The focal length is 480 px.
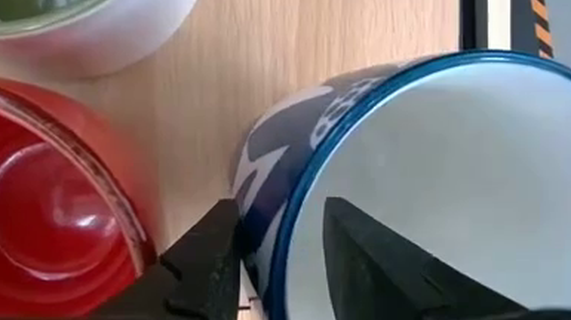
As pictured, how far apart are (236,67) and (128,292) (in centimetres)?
15.9

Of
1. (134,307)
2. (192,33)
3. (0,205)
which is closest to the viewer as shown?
(134,307)

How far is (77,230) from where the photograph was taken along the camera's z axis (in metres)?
0.18

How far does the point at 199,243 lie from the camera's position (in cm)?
8.0

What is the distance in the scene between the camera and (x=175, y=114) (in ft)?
0.69

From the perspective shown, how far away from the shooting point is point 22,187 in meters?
0.17

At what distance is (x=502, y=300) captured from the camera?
0.07 meters

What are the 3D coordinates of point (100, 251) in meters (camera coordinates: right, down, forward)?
(-0.071, 0.035, 0.179)

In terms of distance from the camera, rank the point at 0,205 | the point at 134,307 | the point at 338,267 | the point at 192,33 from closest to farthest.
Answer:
the point at 134,307, the point at 338,267, the point at 0,205, the point at 192,33

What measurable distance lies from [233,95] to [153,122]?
0.04 meters

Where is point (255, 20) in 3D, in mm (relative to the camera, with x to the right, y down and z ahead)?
(-13, -62, 211)

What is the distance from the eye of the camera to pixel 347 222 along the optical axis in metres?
0.09

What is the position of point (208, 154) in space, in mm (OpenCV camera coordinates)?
(-34, -2, 212)

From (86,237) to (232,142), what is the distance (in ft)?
0.24

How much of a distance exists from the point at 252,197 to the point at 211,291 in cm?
4.3

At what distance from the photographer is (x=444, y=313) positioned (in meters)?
0.06

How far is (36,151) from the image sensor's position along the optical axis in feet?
0.56

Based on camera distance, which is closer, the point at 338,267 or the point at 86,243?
the point at 338,267

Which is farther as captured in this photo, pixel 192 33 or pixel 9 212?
pixel 192 33

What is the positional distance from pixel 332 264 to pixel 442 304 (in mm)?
35

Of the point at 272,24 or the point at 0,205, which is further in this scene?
the point at 272,24

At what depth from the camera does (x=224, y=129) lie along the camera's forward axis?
0.696 ft

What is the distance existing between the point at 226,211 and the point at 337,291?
0.086 feet
